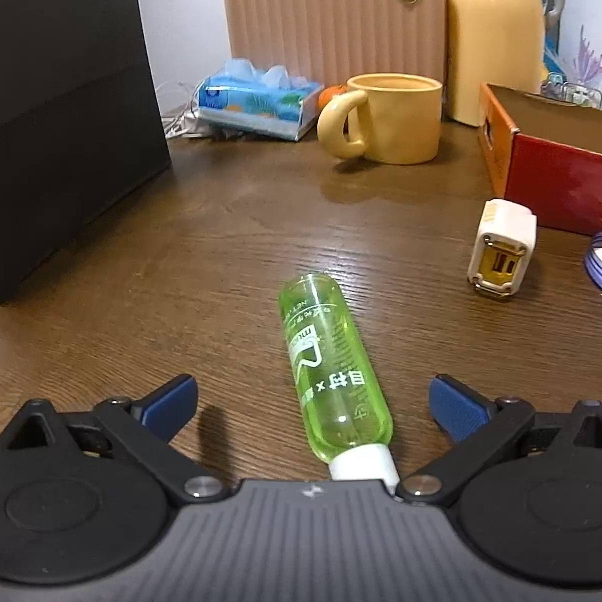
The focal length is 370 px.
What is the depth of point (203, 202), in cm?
31.3
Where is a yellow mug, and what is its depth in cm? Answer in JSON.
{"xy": [391, 111], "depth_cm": 30.8}
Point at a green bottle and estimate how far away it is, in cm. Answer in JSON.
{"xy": [341, 402], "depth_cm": 12.8}
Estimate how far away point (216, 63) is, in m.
2.505
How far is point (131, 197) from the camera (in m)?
0.342
